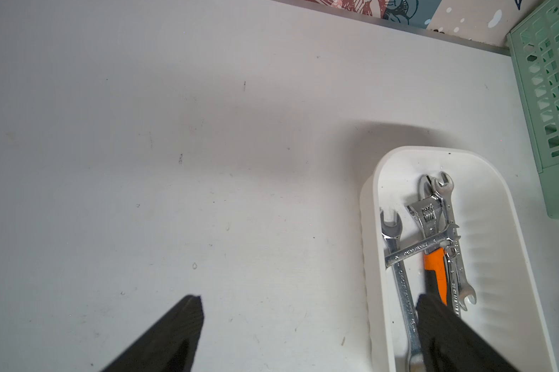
Tell me how far the end effector's fingertips are from the wrench at (391, 230).
About 22.2 cm from the wrench at (391, 230).
